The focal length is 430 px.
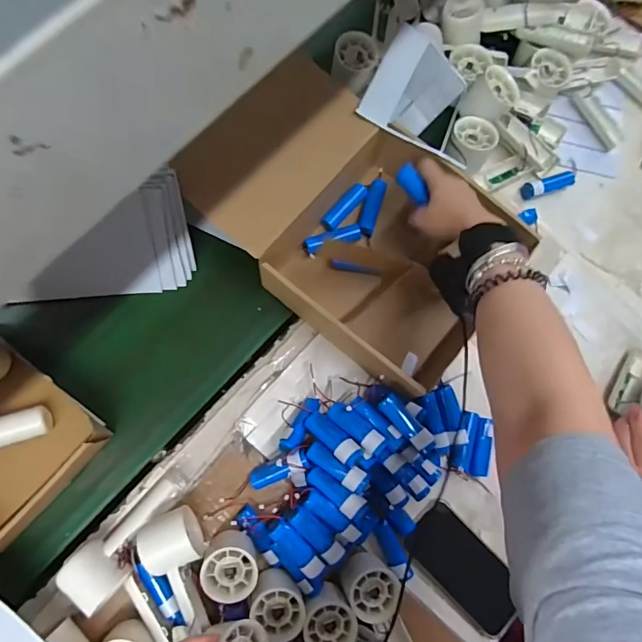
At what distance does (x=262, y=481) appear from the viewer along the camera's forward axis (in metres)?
0.468

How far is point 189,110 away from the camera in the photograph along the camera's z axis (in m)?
0.093

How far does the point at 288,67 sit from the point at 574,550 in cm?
61.7

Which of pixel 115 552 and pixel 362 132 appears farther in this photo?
pixel 362 132

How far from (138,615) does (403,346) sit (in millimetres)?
429

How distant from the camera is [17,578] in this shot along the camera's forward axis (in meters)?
0.420

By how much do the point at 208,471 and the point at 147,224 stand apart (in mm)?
289

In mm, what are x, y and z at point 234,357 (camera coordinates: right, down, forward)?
(-111, 49, 537)

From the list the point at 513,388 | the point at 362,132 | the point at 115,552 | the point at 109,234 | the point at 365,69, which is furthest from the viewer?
the point at 365,69

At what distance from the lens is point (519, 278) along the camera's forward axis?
0.378m

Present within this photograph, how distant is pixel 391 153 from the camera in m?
0.597

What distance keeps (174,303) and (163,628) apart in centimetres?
36.3

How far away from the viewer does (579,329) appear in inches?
24.05

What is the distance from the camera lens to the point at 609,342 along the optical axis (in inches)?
23.83

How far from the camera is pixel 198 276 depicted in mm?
546

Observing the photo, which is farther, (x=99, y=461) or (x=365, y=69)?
(x=365, y=69)

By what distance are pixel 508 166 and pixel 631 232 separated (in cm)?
20.4

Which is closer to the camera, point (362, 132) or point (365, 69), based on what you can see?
point (362, 132)

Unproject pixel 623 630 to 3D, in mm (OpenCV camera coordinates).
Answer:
(118, 122, 163)

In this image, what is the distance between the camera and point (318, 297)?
581 millimetres

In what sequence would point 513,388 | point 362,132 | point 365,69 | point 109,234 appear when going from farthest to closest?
1. point 365,69
2. point 362,132
3. point 109,234
4. point 513,388

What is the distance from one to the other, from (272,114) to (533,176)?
370 millimetres

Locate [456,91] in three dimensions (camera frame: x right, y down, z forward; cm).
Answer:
(16.9, -28.7, 58.7)
